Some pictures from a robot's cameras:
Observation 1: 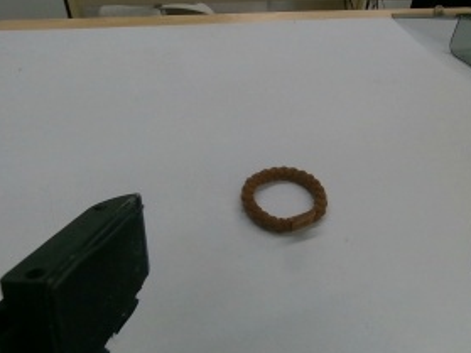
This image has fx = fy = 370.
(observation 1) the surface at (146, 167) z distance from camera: 24.3 centimeters
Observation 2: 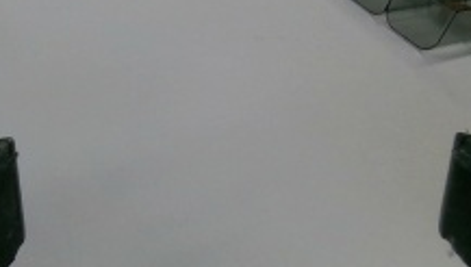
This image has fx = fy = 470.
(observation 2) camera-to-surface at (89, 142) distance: 25.8 centimeters
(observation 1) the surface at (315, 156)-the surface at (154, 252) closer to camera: The surface at (154, 252)
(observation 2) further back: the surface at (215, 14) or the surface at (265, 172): The surface at (215, 14)
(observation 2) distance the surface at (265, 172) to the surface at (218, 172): 2.8 centimeters
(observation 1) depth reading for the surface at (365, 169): 25.0 centimeters
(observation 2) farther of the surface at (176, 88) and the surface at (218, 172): The surface at (176, 88)
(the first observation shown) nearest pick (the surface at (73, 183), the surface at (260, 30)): The surface at (73, 183)
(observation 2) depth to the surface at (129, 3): 38.1 centimeters
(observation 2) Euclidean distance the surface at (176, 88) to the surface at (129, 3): 11.4 centimeters
